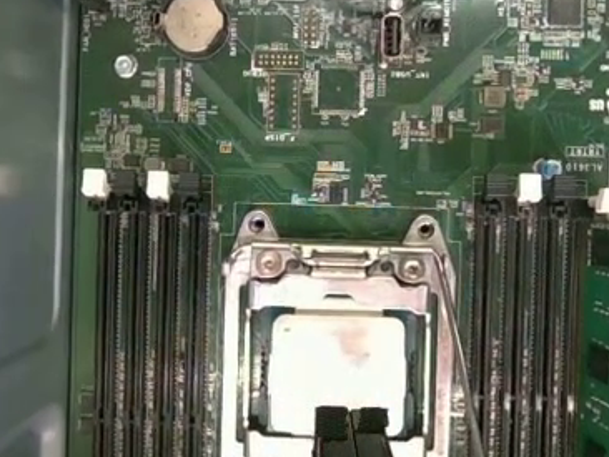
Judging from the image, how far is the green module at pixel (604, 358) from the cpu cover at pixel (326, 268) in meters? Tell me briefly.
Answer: roughly 0.088 m
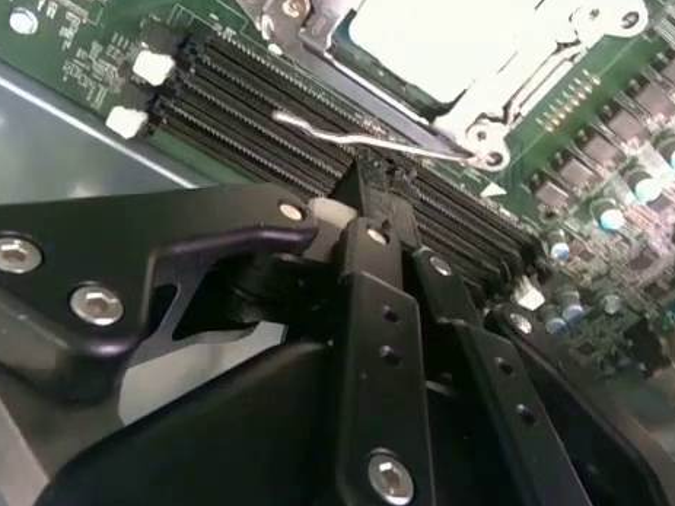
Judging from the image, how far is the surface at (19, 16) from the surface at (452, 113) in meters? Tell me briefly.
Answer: roughly 0.133 m
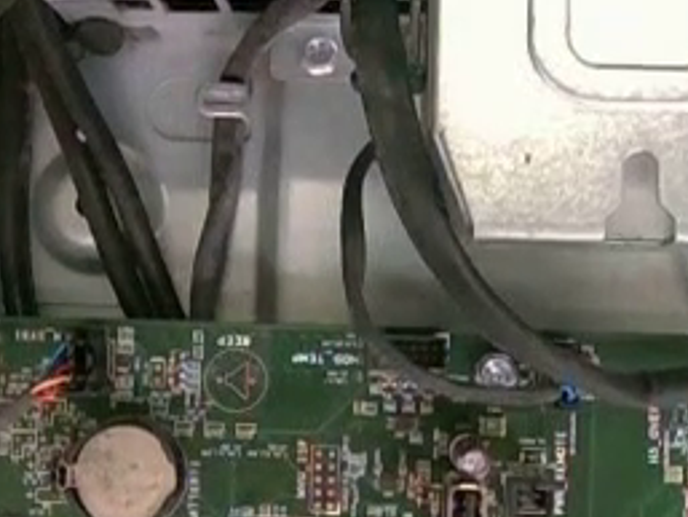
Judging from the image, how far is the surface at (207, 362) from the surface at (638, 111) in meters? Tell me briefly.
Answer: roughly 0.109 m
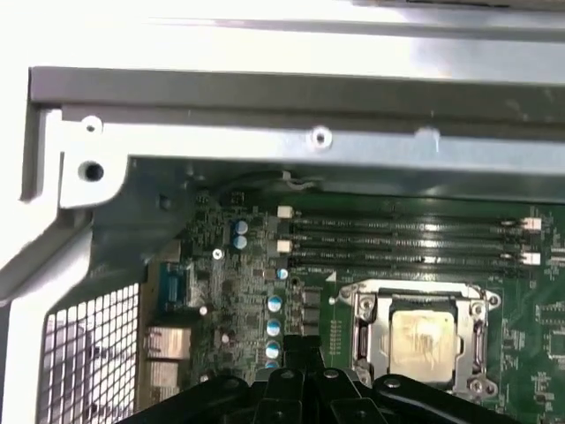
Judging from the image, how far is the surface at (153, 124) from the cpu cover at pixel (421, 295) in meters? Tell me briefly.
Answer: roughly 0.196 m
